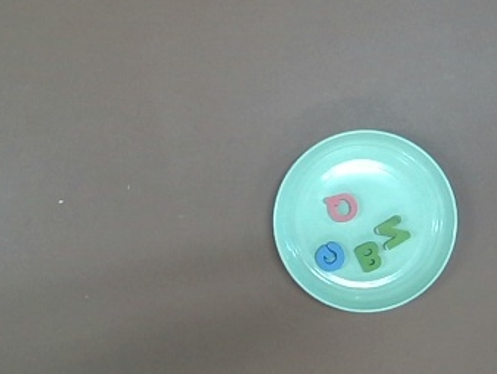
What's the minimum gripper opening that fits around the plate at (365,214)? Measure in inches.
7.8 inches

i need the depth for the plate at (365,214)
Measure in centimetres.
63.6 centimetres

